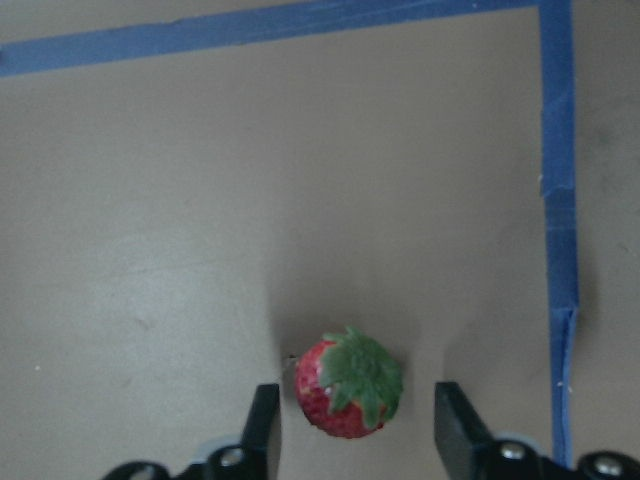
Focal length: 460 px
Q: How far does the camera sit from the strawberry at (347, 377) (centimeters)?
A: 13.6
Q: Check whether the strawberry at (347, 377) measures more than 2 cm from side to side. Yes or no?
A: Yes.
